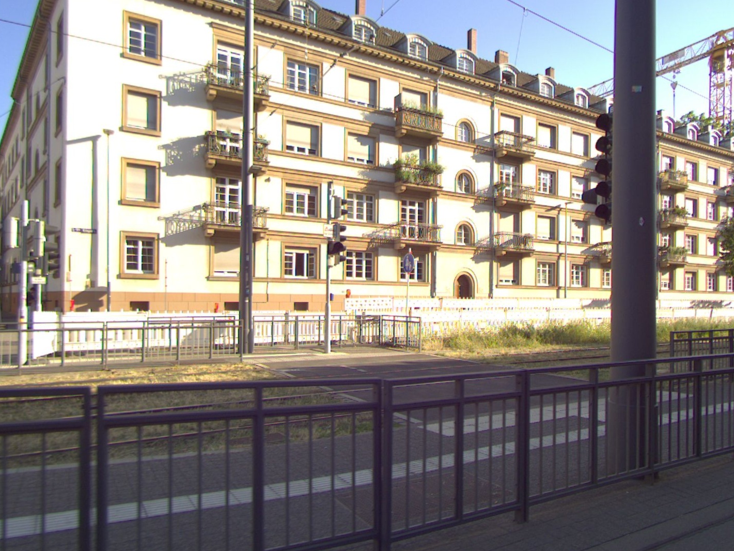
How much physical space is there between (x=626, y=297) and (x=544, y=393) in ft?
13.5

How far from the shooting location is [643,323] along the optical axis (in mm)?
4189

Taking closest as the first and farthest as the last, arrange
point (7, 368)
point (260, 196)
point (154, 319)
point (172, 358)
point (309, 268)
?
point (7, 368) < point (172, 358) < point (154, 319) < point (260, 196) < point (309, 268)

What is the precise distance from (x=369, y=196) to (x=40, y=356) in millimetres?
22955

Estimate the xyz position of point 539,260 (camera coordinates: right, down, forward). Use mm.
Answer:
(12424, -1001, 36707)

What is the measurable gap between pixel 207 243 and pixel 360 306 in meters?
10.2

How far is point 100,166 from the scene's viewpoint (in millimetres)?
22344

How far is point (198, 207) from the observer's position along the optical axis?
960 inches

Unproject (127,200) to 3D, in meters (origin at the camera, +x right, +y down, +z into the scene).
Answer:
(-10.69, -3.20, 22.83)

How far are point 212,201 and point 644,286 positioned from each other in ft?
73.0

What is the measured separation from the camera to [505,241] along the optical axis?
34.6 meters

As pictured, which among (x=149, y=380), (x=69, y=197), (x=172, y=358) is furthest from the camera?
(x=69, y=197)

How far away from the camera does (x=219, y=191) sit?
25.5 metres

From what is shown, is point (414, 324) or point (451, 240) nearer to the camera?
point (414, 324)

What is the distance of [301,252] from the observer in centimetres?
2721

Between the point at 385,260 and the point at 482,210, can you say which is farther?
the point at 482,210

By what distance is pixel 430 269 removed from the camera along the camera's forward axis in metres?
31.3

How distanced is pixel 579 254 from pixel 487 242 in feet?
30.5

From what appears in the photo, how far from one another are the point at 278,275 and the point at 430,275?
9.83 metres

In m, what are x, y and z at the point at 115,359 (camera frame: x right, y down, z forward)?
(-5.11, 1.64, 10.31)

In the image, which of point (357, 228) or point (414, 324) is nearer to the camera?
point (414, 324)

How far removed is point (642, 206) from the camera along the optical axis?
4.23 meters

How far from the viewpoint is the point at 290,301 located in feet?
87.4
